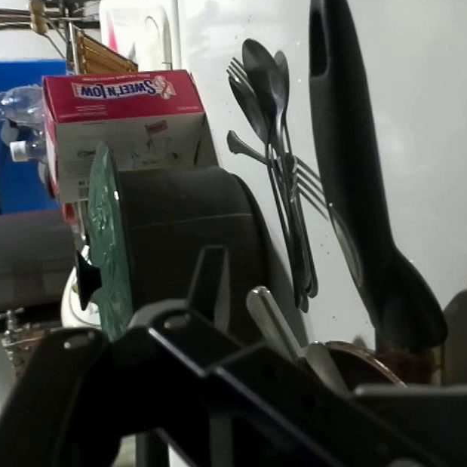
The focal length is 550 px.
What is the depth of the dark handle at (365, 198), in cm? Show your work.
True size ≈ 14.4 cm
Edge pixels: (310, 15), (412, 350)
Size in the image = √((412 − 310)² + (350 − 15)²) = 350 px
Distance = focal length × true size / size in the image = 550 × 14.4 / 350 = 22.6 cm
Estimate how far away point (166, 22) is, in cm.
66.9
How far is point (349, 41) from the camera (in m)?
0.207
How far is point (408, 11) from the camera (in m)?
0.261
